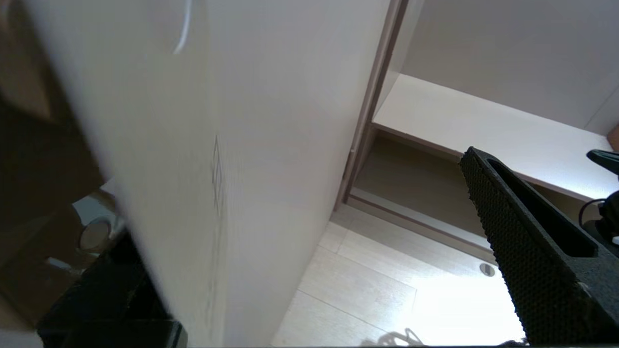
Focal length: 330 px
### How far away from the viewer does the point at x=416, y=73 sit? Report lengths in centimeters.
138.6 centimeters

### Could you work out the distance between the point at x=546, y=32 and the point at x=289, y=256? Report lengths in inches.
45.8 inches

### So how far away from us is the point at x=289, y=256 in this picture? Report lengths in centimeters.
75.3 centimeters

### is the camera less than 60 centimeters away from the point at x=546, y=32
No

